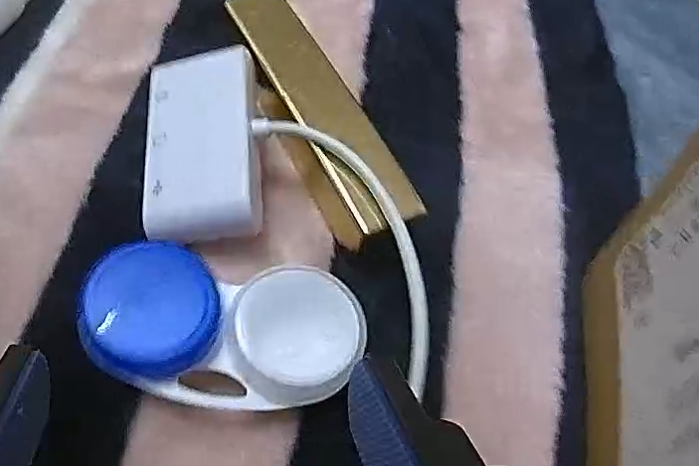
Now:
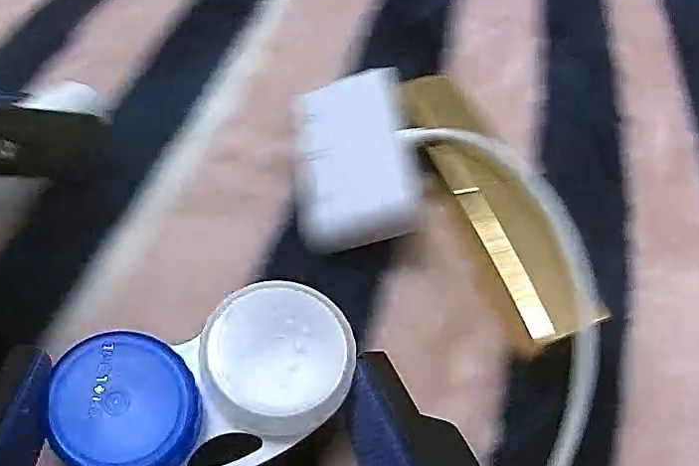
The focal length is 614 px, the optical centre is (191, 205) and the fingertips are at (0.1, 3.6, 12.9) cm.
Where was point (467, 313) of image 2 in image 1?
[293, 208]
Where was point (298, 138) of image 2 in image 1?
[131, 58]
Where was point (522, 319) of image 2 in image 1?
[352, 215]
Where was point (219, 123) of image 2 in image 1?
[58, 48]
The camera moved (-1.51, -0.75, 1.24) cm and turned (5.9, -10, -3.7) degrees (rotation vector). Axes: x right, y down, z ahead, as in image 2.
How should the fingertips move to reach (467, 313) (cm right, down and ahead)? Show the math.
Match in image 1: (293, 208)
Lens distortion: too large to triangulate
Depth ~ 13.9 cm
Right of the camera ~ 6.8 cm
Down from the camera ~ 2.7 cm
Offset = (right, down, depth) - fingertips = (6.8, 2.7, 13.9) - (0.1, 3.6, 12.9) = (6.7, -0.9, 1.0) cm
Would closing now pinch that exact spot? no
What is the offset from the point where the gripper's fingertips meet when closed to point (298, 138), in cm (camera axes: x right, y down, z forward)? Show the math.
Match in image 1: (131, 58)
Lens distortion: small
With the camera's turn undone = (131, 58) rotated by (-5.9, 10, 3.7) degrees = (246, 124)
Disparity in x = 246 - 298 = -52 px
Pixels from centre = 246 - 191 = 55 px
Depth = (focal length * move right - pixels from centre * move ahead) / disparity = (614 * (-1.51) - 55 * 1.24) / (-52) = (-927.14 - 68.2) / (-52) = -995.34 / (-52) = 19.1 cm
Right of the camera = (x - centre x) * depth / focal length = (298 - 191) * 19.1 / 614 = 3.3 cm
Down from the camera = (y - centre y) * depth / focal length = (138 - 205) * 19.1 / 614 = -2.1 cm
Offset = (right, down, depth) - fingertips = (3.3, -2.1, 19.1) - (0.1, 3.6, 12.9) = (3.2, -5.7, 6.2) cm
Would closing now pinch that exact spot? no
